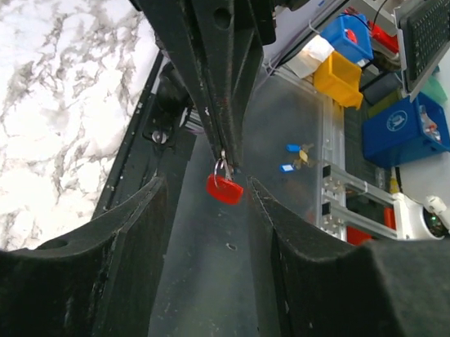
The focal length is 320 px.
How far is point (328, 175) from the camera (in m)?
0.865
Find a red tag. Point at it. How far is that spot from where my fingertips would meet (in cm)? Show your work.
Where the fingertips would meet: at (205, 185), depth: about 14.9 cm
Red tag: at (221, 189), depth: about 19.1 cm
Ahead = object depth - fingertip depth = 19.1 - 14.9 = 4.2 cm
Right of the fingertips: about 0.8 cm
Down from the fingertips: about 0.8 cm
Total distance = sqrt(ahead^2 + right^2 + down^2) = sqrt(4.2^2 + 0.8^2 + 0.8^2) = 4.3 cm
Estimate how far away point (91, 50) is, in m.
0.672
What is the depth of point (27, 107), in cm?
56.4
